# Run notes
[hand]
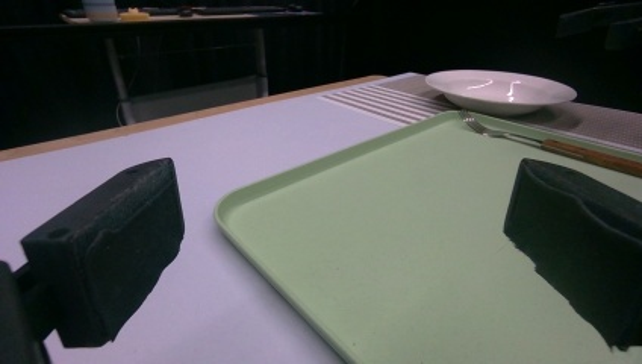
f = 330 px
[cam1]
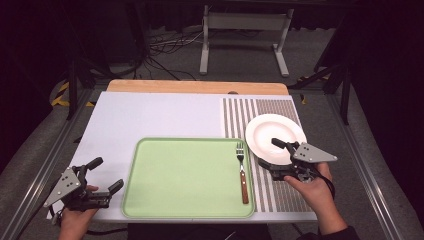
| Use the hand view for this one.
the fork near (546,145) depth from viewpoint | 38.3cm. |
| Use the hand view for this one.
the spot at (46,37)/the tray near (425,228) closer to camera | The tray near (425,228). |
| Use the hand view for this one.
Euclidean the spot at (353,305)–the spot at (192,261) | 11.4cm. |
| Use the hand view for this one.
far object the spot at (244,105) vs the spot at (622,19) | The spot at (244,105). |
